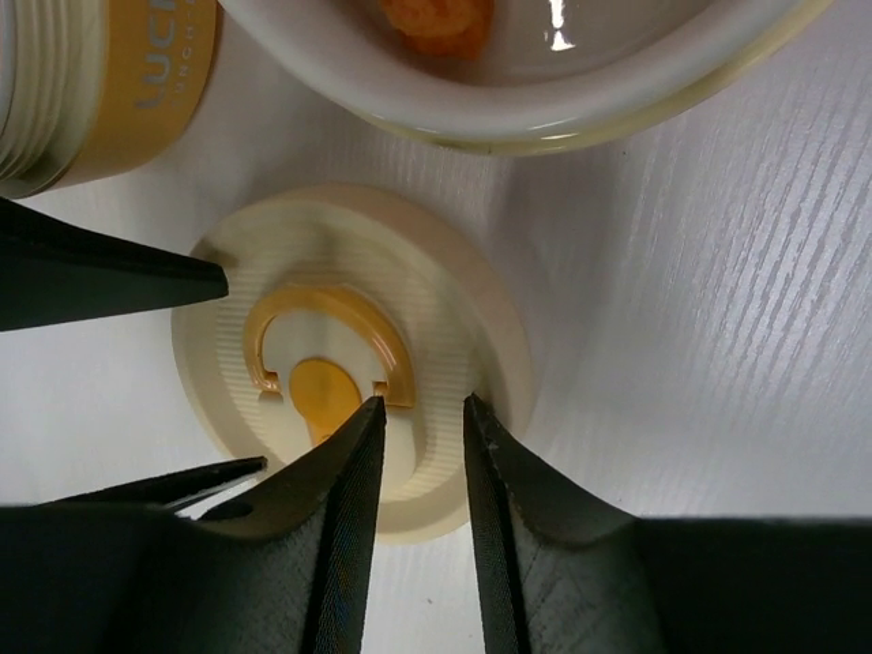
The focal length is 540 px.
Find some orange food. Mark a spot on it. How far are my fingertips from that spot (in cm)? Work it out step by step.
Where the fingertips would meet: pixel (422, 404), depth ≈ 14.9 cm
Orange food: pixel (440, 27), depth ≈ 9.6 cm
Ahead = object depth − fingertip depth = 9.6 − 14.9 = -5.3 cm
Right of the fingertips ≈ 0.5 cm
Down from the fingertips ≈ -7.5 cm
Straight-line distance = √(ahead² + right² + down²) = √((-5.3)² + 0.5² + (-7.5)²) = 9.2 cm
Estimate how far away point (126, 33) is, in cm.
11.5
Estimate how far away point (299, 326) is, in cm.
15.6
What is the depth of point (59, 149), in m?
0.12
